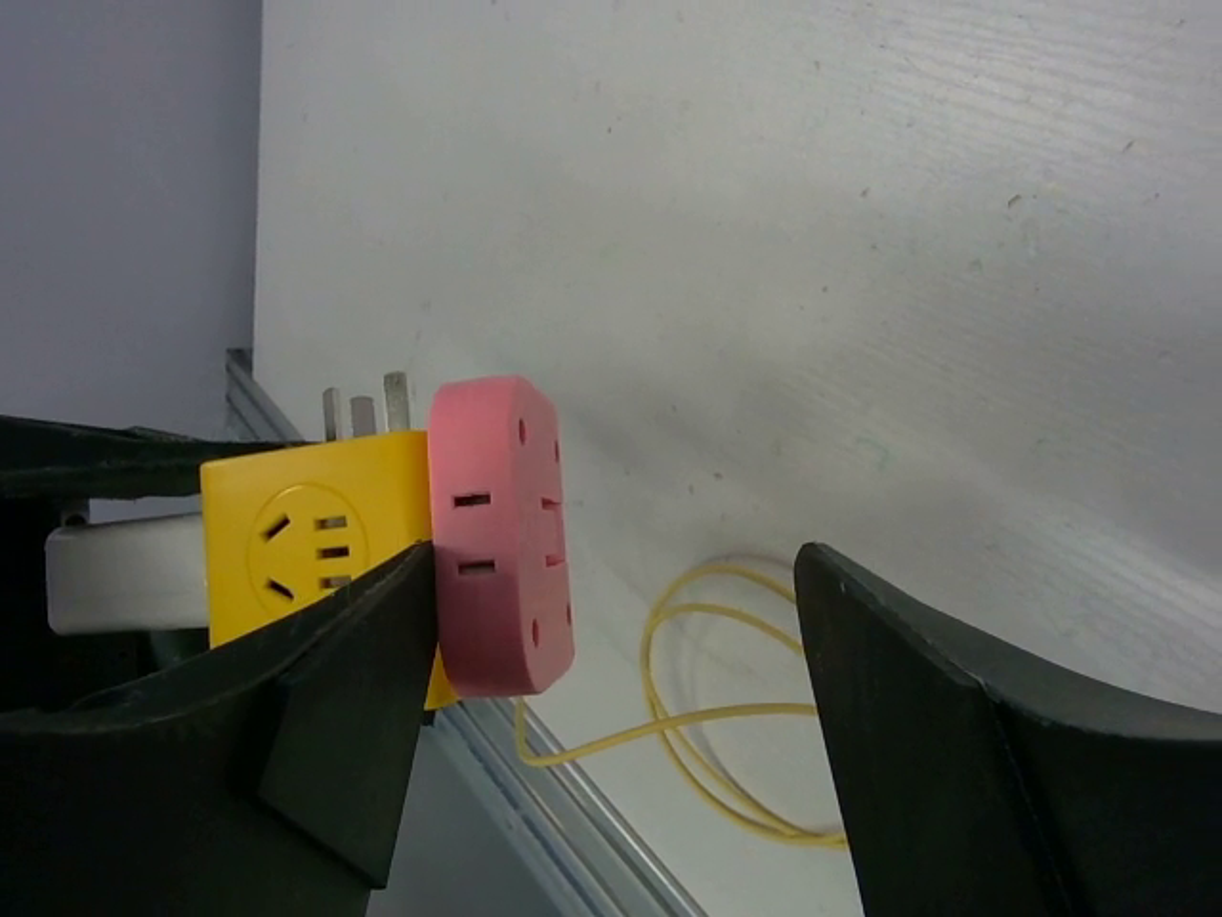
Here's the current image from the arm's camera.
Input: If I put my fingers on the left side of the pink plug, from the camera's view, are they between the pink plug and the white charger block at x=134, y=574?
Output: Yes
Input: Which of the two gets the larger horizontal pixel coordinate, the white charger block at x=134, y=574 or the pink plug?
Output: The pink plug
